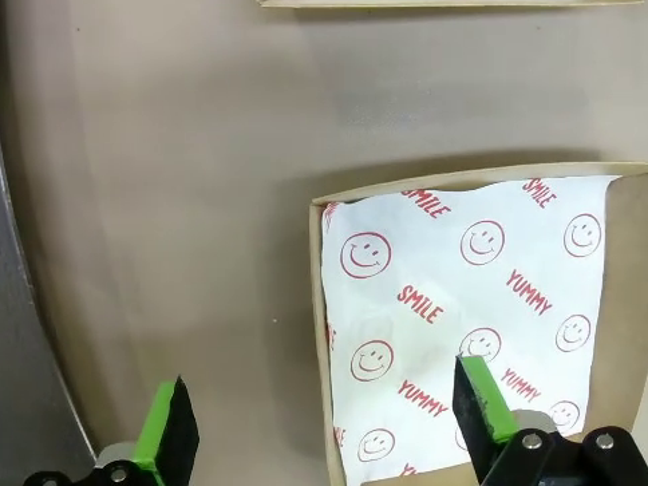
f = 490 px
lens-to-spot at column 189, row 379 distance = 18.6 centimeters.
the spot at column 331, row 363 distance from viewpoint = 18.5 centimeters.
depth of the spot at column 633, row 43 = 15.8 centimeters.
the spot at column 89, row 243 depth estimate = 16.8 centimeters.
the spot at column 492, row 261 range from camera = 17.9 centimeters.
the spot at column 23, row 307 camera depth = 17.0 centimeters.
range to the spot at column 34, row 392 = 18.1 centimeters.
